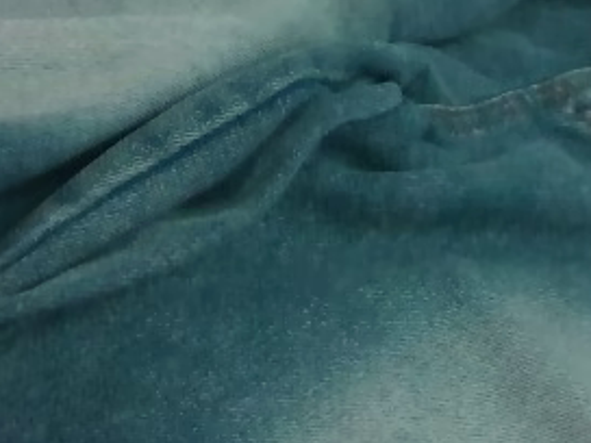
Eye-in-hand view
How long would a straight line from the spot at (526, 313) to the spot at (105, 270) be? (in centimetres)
12.1 cm.
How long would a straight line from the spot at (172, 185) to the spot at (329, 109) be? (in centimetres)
5.2 cm.
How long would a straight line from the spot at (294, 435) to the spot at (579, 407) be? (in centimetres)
8.1 cm.
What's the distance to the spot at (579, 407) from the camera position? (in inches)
12.7 in.
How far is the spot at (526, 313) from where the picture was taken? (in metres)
0.339 m.
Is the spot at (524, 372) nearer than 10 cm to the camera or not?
No.
